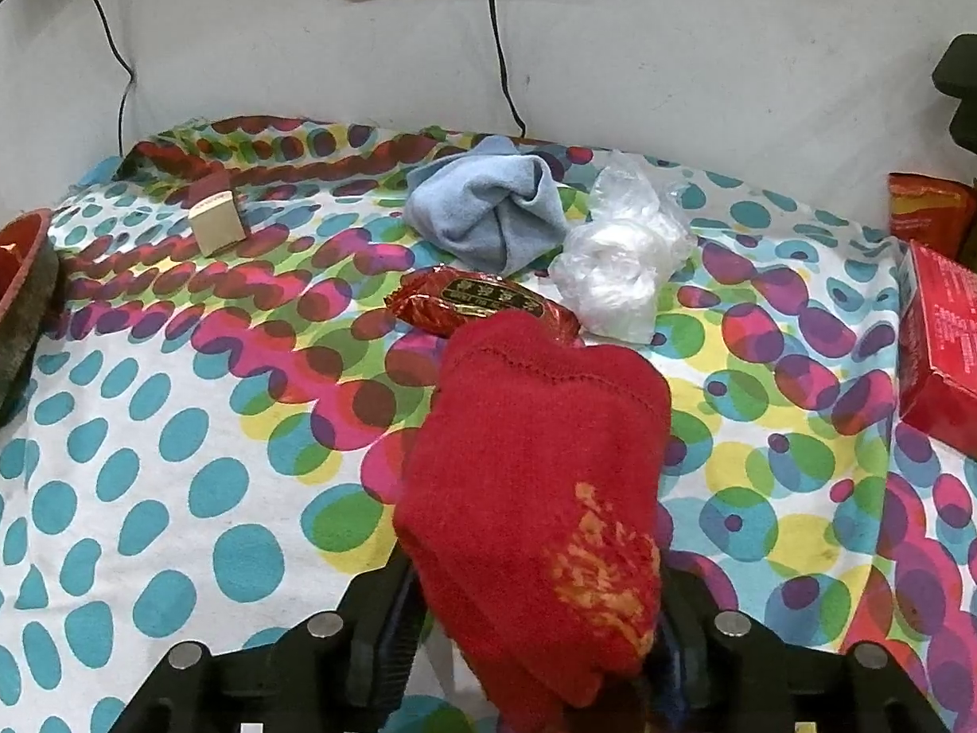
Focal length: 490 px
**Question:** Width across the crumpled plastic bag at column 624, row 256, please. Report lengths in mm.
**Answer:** Somewhere near 40 millimetres.

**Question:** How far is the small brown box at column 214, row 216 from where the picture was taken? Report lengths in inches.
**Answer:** Roughly 8.5 inches from the viewpoint.

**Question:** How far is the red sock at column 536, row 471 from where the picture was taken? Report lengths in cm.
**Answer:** It's roughly 9.1 centimetres from the lens.

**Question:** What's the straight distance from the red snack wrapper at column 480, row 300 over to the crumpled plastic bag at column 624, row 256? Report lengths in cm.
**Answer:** About 5.2 centimetres, straight-line.

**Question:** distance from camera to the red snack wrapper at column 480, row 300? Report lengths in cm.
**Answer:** It's 16.3 centimetres away.

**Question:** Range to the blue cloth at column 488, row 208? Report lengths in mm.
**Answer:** Maybe 178 millimetres.

